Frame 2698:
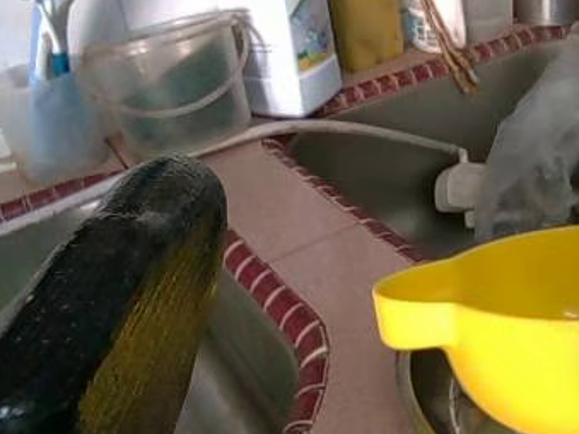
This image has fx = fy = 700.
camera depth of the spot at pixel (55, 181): 55.7 cm
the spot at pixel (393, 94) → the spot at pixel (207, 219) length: 55.6 cm
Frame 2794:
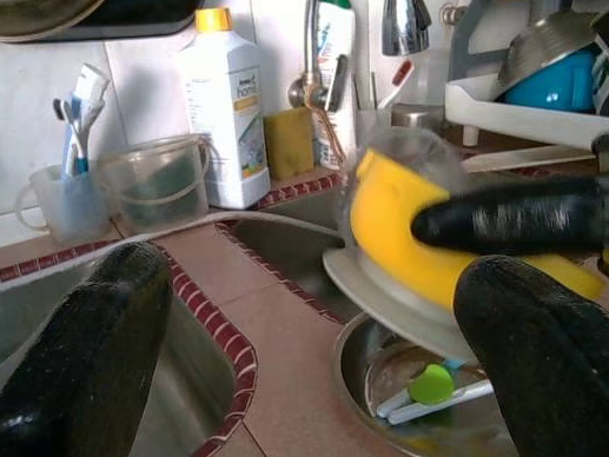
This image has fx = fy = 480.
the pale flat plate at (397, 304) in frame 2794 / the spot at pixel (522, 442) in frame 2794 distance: 15.4 cm
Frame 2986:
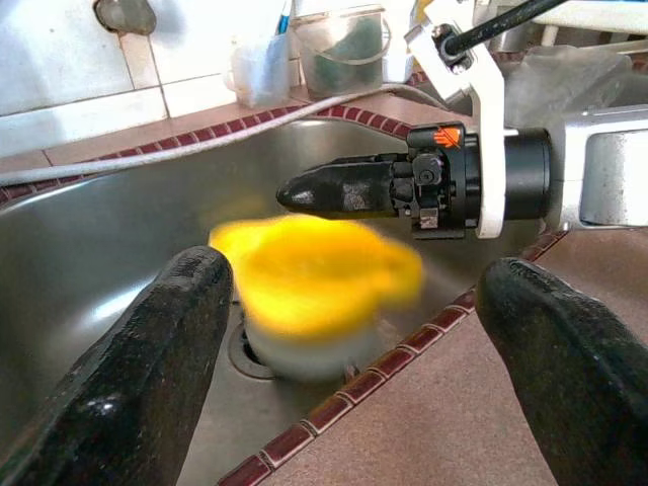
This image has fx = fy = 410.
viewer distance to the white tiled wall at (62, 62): 38.9 cm
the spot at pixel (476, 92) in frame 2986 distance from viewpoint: 18.4 cm
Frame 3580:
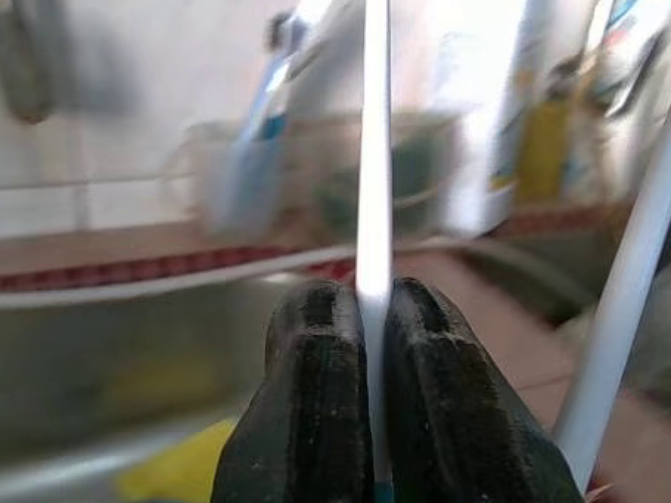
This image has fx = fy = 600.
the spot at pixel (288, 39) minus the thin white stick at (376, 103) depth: 25.5 cm
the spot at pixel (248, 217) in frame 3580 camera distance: 43.3 cm
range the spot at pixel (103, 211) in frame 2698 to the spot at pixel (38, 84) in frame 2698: 47.3 cm
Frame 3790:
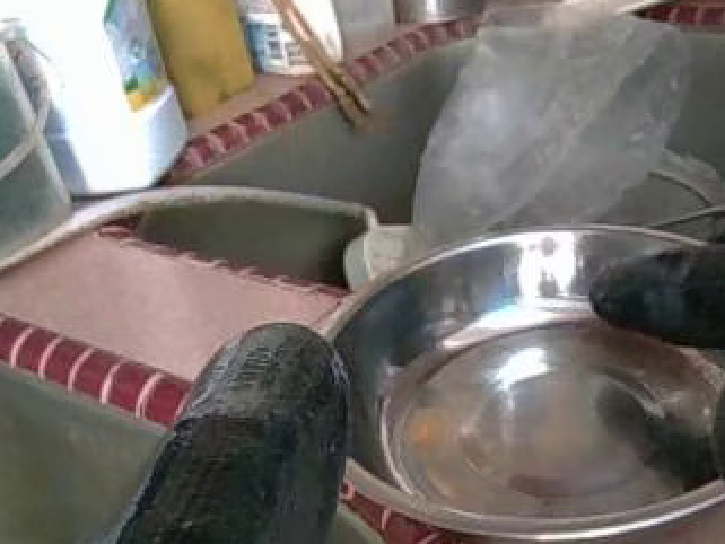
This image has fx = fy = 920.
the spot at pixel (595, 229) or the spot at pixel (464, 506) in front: the spot at pixel (464, 506)
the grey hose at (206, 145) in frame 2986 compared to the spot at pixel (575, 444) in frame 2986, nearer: the spot at pixel (575, 444) in frame 2986
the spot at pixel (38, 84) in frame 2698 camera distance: 51.9 cm
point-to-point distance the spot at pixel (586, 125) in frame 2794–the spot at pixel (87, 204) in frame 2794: 59.3 cm
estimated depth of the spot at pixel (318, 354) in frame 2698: 33.5 cm
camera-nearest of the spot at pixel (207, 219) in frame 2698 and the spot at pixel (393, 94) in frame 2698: the spot at pixel (207, 219) in frame 2698
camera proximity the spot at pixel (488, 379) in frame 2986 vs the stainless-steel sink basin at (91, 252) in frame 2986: the spot at pixel (488, 379) in frame 2986
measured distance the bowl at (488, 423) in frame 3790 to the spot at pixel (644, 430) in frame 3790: 4.7 cm
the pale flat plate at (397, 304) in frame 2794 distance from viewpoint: 23.3 cm
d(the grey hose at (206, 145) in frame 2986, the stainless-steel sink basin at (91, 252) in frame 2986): 15.1 cm
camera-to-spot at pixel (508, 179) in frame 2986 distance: 19.4 cm
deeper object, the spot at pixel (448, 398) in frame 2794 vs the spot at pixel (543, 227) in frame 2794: the spot at pixel (448, 398) in frame 2794
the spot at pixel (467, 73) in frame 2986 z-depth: 18.2 cm
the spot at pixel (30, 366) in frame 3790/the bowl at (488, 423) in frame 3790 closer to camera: the bowl at (488, 423) in frame 3790
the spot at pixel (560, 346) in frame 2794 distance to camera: 7.2 cm
